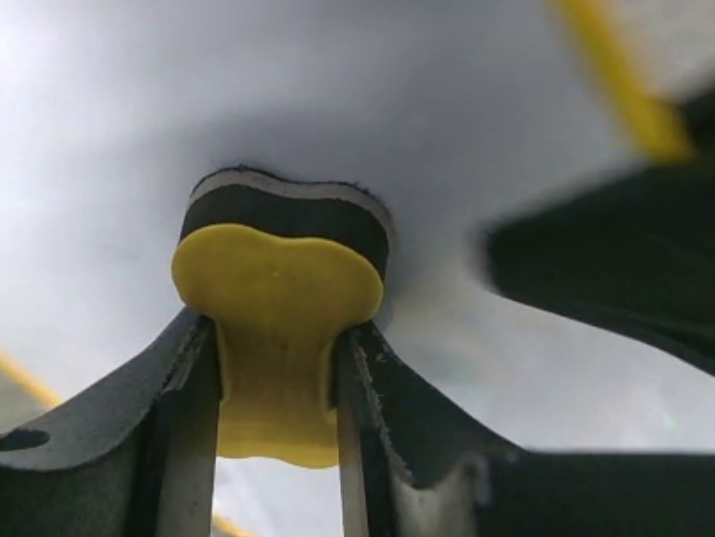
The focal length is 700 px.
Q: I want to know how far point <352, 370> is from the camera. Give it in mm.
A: 109 millimetres
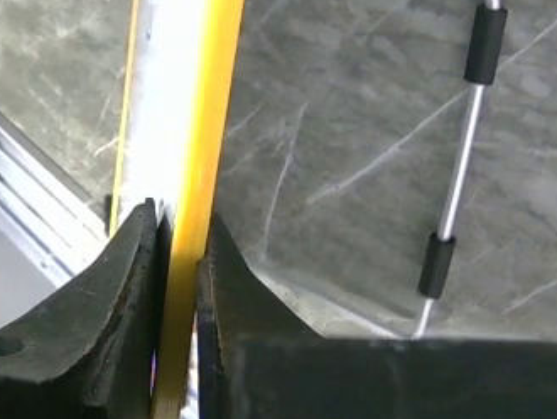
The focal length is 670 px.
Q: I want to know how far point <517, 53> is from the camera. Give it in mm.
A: 234 millimetres
